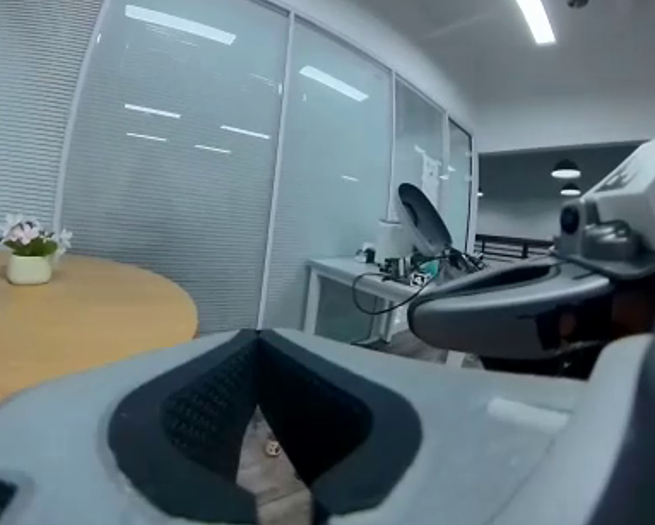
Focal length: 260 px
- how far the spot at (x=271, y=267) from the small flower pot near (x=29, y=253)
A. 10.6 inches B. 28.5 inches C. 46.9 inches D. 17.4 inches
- C
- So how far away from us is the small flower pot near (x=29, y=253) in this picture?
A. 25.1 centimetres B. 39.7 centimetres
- B
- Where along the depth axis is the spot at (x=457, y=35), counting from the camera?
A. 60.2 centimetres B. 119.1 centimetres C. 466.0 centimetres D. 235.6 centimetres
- D
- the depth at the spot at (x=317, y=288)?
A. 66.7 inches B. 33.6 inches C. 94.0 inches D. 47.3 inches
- A
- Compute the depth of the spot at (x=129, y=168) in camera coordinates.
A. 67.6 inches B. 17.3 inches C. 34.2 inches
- C
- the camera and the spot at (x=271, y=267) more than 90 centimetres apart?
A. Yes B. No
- A
